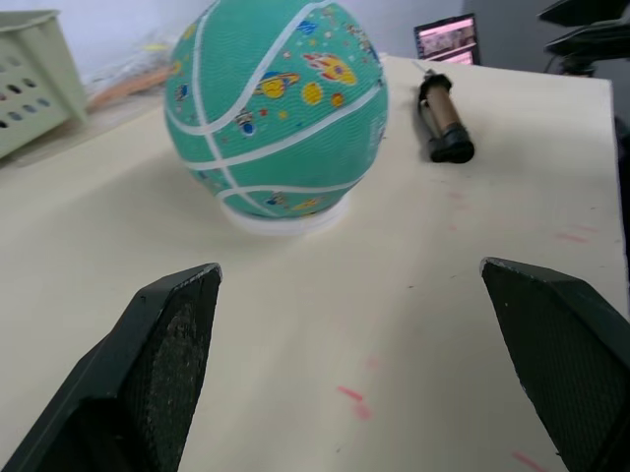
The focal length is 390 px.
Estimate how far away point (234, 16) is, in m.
0.235
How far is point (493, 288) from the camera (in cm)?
9.6
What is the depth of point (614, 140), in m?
0.454
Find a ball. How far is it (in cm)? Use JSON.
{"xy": [280, 107], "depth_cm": 22.2}
